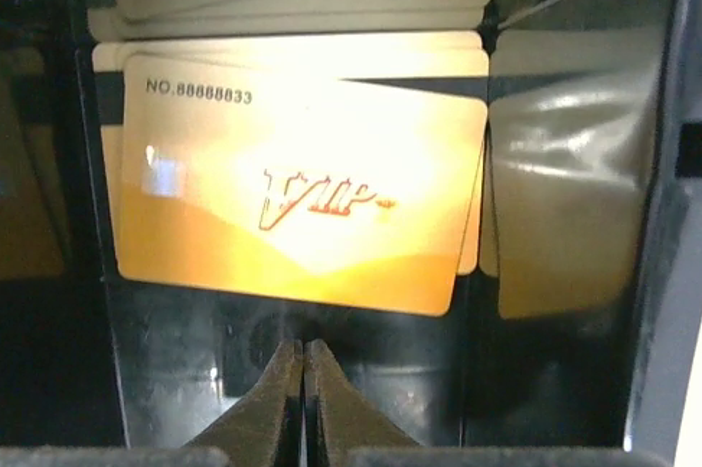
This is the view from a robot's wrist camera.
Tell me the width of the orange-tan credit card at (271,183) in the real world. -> ~5.4 cm
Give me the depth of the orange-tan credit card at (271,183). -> ~14.0 cm
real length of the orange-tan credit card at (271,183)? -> ~8.7 cm
